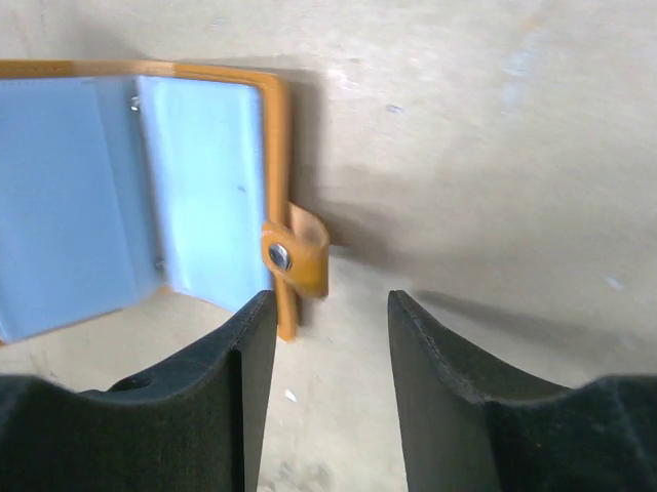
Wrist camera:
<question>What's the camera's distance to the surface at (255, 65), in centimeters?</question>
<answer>15.3cm.</answer>
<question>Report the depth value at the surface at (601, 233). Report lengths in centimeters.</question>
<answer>11.7cm.</answer>
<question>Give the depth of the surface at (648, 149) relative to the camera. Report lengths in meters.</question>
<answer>0.106m.</answer>
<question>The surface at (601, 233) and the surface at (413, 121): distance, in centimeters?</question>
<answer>6.0cm.</answer>
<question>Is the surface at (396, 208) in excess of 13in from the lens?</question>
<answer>No.</answer>
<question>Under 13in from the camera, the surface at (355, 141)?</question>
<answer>Yes.</answer>
